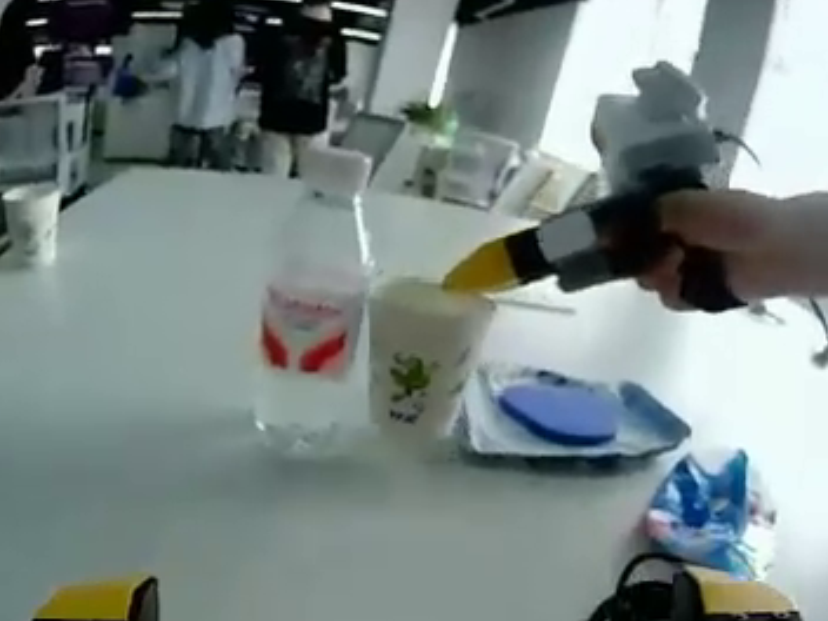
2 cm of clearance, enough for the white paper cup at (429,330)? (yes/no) no
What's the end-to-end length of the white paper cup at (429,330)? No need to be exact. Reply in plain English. The longest measurement of the white paper cup at (429,330) is around 9 cm.
